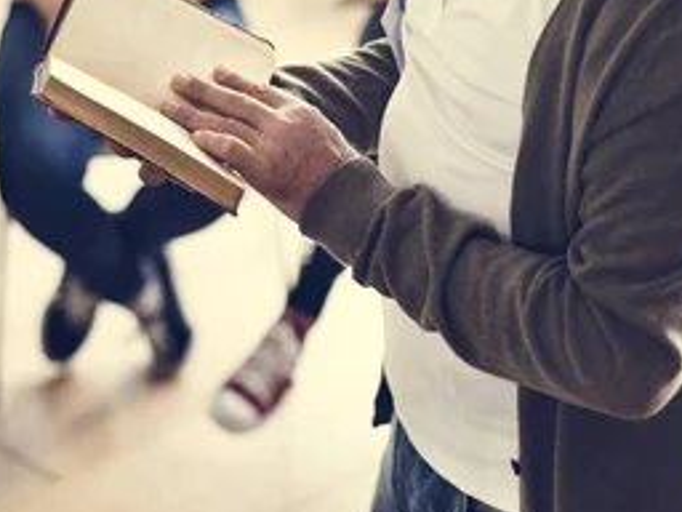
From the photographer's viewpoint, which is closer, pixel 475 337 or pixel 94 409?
pixel 475 337

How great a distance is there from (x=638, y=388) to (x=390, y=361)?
1.19ft

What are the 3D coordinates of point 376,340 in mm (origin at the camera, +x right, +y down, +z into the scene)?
(60, 139, 3046)

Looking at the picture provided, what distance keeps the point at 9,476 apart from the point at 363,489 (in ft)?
1.69

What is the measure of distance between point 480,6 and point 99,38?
35 cm

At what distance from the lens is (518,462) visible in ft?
4.46

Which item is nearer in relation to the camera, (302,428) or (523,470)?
(523,470)

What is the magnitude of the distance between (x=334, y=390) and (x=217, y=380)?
7.4 inches

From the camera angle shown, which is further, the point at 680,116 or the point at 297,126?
the point at 297,126

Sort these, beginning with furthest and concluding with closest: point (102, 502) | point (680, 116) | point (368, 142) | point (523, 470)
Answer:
point (102, 502)
point (368, 142)
point (523, 470)
point (680, 116)

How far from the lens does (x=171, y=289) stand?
9.64 ft

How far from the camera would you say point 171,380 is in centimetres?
293

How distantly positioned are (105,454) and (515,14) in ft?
5.29

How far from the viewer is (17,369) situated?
2.95 metres

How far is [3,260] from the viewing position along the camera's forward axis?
286 cm

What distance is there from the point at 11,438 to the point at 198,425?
28 centimetres

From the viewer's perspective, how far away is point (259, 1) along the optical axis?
4241mm

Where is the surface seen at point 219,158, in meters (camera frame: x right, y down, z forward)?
(-0.09, -0.07, 1.35)

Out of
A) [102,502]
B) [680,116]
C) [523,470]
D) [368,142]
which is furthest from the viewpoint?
[102,502]

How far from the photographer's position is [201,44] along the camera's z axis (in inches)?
60.4

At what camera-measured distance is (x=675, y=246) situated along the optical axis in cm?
116

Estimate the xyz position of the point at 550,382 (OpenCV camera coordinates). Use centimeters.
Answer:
(14, 9, 124)

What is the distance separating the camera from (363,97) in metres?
1.60
